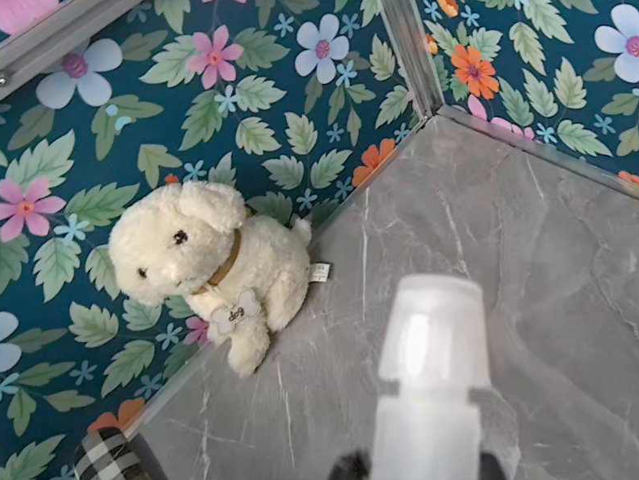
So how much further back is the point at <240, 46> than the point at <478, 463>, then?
around 22.6 inches
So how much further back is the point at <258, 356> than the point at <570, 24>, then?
around 6.3 inches
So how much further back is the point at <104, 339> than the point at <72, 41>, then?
around 8.0 inches
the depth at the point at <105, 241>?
around 26.8 inches
